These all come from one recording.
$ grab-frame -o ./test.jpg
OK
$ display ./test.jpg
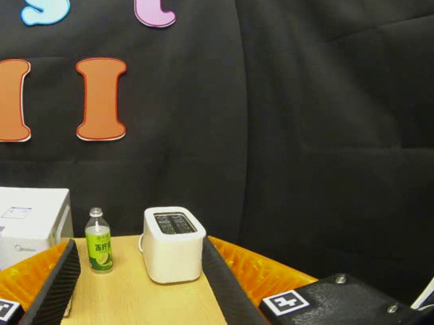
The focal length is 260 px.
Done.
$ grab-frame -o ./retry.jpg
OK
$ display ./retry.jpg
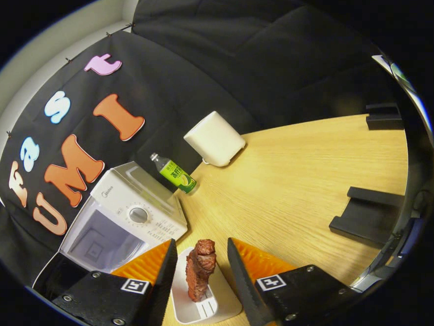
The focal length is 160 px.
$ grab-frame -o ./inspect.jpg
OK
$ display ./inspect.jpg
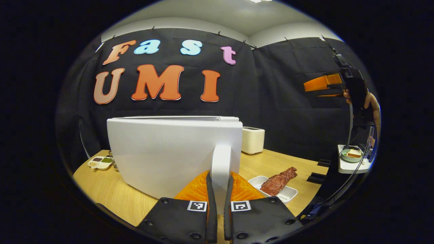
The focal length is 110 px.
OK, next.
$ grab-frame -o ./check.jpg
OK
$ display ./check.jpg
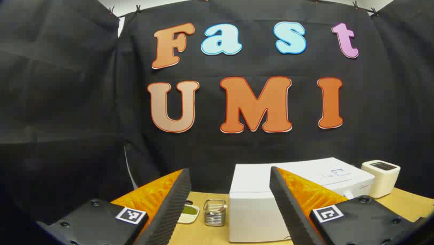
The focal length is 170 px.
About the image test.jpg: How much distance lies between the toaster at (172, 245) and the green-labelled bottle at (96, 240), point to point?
17.9 centimetres
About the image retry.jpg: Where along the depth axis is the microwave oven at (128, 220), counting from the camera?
27.4 centimetres
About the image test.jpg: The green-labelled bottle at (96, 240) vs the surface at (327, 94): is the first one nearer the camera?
yes
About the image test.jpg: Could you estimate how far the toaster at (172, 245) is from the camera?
51.7 centimetres
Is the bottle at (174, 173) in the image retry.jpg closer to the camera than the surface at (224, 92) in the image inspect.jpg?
yes
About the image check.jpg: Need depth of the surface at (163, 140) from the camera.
95.6 centimetres
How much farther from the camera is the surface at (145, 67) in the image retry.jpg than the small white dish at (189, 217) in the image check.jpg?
9.3 centimetres
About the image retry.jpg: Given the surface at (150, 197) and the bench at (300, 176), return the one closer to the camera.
the bench at (300, 176)
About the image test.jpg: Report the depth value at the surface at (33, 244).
28.9 centimetres
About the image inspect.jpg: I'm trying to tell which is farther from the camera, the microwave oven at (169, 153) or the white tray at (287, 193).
the white tray
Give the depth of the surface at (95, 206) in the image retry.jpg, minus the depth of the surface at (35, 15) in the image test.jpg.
-28.7 centimetres
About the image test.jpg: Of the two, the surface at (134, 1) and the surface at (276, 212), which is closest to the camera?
the surface at (134, 1)
